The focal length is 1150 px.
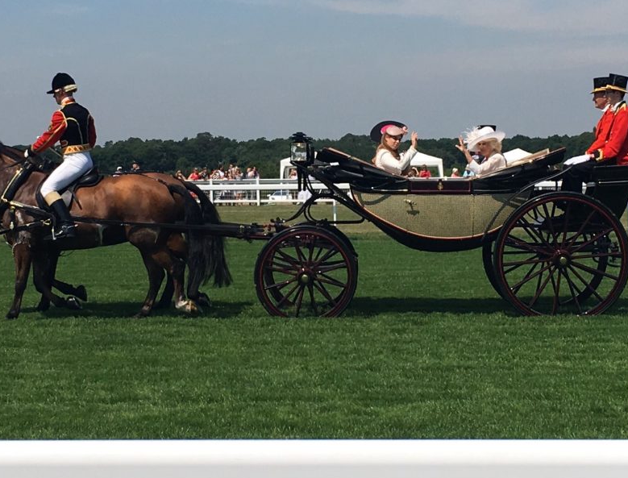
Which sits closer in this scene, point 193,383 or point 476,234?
point 193,383

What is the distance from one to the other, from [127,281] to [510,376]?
8.37 meters

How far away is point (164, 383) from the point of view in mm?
7870

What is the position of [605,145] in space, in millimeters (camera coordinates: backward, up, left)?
(-10630, 861, -2687)

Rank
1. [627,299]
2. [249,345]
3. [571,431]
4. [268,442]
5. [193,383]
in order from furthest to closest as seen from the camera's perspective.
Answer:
[627,299] > [249,345] > [193,383] > [571,431] > [268,442]

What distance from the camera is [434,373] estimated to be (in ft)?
26.7

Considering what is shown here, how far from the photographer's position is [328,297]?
426 inches

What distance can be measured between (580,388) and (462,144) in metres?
4.57

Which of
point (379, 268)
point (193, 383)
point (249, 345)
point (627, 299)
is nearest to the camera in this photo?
point (193, 383)

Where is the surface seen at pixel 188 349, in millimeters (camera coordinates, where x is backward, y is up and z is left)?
(-9432, -902, 1027)

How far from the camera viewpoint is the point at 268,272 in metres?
11.0

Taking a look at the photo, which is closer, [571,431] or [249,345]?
[571,431]

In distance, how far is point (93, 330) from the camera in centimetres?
1065

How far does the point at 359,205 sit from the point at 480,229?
3.75ft

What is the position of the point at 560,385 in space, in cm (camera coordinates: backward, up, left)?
(-759, -96, -162)

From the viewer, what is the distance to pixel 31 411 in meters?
6.92

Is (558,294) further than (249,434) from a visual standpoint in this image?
Yes

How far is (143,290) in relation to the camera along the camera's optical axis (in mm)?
14252

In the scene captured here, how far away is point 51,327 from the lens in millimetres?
10831

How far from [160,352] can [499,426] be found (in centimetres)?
370

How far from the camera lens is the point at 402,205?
35.1 feet

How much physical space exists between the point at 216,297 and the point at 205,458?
11.7 metres

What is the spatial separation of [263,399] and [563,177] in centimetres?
467
